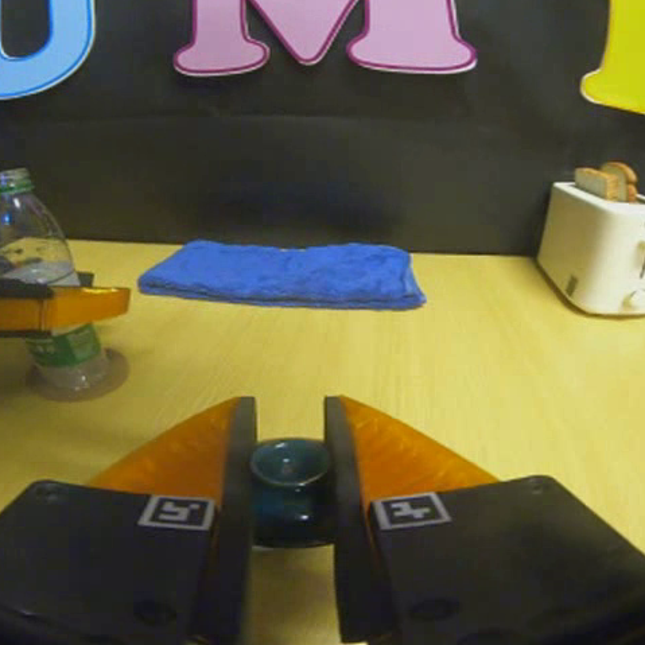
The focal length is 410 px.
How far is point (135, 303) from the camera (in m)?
0.48
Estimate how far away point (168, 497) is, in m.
0.07
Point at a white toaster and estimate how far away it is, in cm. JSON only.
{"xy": [610, 240], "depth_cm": 32.6}
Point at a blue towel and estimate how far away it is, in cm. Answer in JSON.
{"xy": [346, 278], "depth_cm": 49.5}
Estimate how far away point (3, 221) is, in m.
0.23
